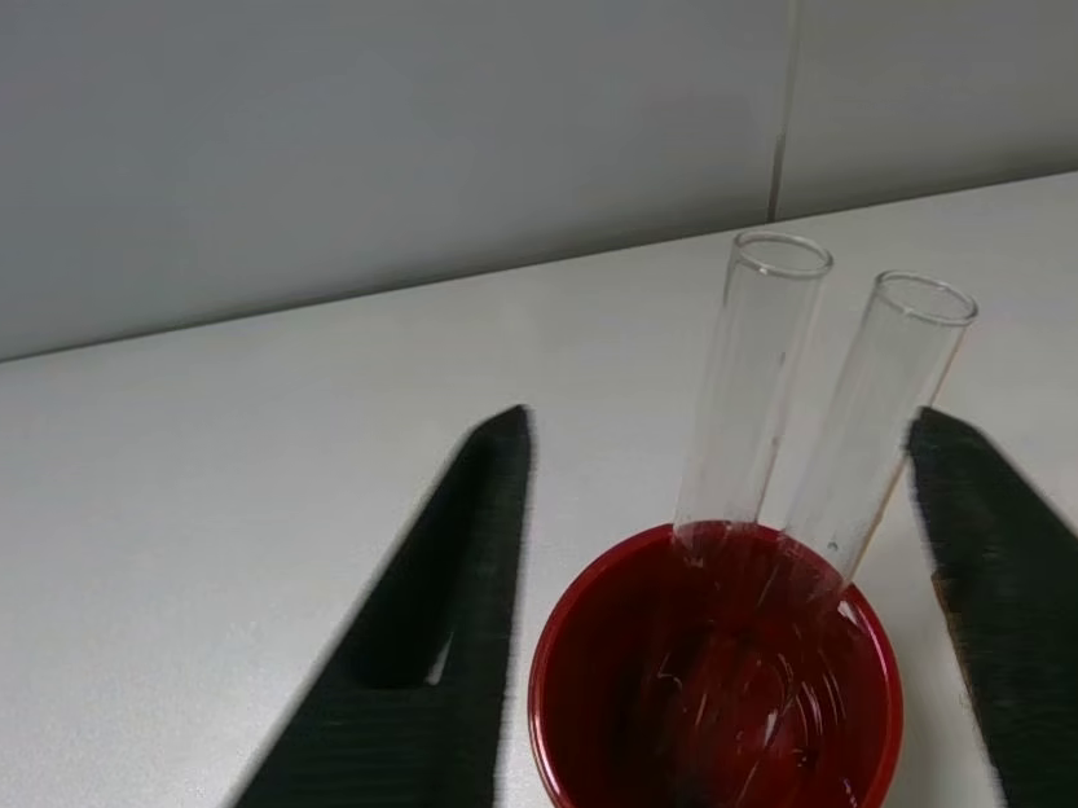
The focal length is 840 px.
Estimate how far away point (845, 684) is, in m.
0.200
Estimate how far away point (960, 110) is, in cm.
32.0
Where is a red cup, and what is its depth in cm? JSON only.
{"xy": [791, 772], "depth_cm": 22.6}
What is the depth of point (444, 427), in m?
0.316
